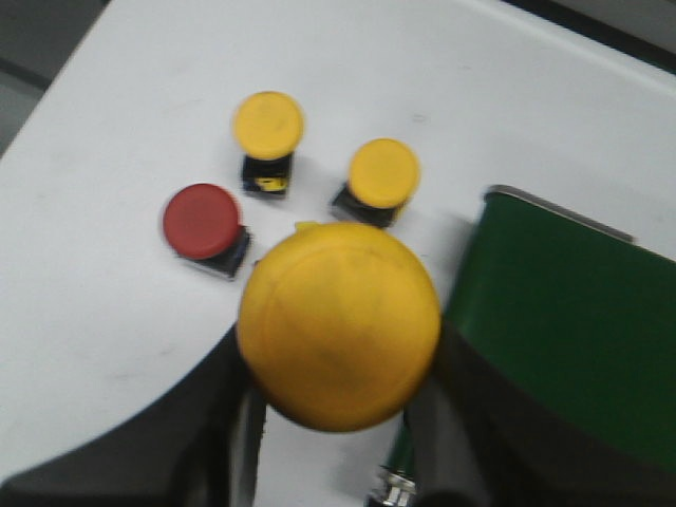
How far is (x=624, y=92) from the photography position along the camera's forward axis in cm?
38.3

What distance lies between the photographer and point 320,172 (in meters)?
0.34

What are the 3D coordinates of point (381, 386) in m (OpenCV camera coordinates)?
(0.008, 0.030, 0.101)

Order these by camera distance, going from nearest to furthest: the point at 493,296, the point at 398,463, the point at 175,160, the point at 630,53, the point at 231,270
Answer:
the point at 398,463, the point at 493,296, the point at 231,270, the point at 175,160, the point at 630,53

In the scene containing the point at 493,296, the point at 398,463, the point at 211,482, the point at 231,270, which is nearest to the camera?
the point at 211,482

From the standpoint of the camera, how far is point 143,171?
0.33 m

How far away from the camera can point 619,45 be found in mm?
394

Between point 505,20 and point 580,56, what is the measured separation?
6.1 centimetres

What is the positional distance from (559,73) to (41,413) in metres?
0.40

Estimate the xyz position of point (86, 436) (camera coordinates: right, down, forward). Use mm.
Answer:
(-140, 115, 290)

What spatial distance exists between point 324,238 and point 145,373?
0.24 metres

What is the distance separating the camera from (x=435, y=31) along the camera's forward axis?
1.248 feet

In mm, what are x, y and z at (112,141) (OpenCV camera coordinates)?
(-146, -57, 335)

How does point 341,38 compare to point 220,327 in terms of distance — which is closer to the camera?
point 220,327

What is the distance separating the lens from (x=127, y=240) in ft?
1.05

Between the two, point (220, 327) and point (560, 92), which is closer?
point (220, 327)

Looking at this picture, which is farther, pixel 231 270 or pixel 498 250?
pixel 231 270

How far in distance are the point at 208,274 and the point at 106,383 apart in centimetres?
8.3

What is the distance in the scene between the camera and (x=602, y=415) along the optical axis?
254mm

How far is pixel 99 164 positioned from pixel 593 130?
337 millimetres

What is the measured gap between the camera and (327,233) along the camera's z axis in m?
0.11

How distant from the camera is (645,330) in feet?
0.87

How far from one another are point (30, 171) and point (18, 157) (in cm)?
1.2
